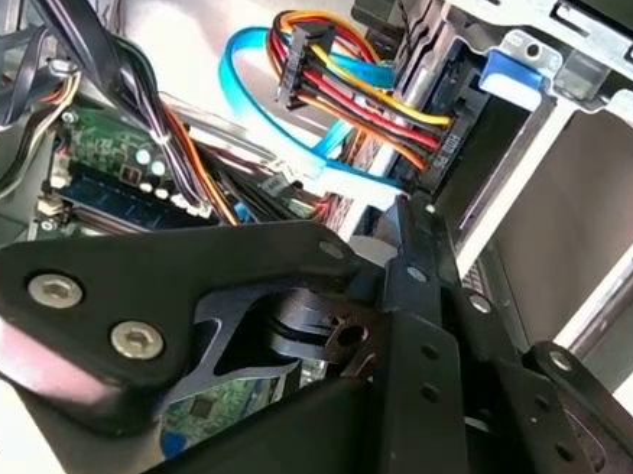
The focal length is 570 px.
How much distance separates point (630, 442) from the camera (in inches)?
3.72

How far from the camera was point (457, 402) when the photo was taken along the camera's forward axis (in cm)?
8.2

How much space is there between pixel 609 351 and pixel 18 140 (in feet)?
1.064

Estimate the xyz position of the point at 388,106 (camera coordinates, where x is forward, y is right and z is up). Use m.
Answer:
(0.160, 0.020, 0.036)

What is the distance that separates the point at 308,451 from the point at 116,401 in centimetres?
2.5

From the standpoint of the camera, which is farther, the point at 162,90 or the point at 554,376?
the point at 162,90

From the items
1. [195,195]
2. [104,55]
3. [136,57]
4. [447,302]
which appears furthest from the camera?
[195,195]

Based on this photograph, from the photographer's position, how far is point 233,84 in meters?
0.167

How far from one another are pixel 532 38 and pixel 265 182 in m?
0.171

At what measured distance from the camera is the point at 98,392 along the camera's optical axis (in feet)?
0.227

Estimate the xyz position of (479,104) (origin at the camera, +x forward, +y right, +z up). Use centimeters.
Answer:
(16.3, 4.7, 3.8)

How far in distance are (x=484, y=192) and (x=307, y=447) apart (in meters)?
0.122

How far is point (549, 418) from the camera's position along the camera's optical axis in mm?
86

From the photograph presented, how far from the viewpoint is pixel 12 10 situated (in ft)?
1.000

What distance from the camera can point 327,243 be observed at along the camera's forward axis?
0.116 metres

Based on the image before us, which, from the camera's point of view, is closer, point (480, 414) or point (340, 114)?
point (480, 414)

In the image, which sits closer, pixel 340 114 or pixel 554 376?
pixel 554 376

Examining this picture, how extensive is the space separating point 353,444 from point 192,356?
0.027m

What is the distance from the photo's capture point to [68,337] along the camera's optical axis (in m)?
0.071

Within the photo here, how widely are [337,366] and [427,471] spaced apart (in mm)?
42

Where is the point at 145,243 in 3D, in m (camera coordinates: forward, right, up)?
(0.093, -0.027, -0.001)

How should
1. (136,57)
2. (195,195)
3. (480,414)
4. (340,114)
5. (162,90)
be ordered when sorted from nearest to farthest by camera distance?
(480,414), (340,114), (136,57), (195,195), (162,90)

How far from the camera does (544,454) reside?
7.7 cm
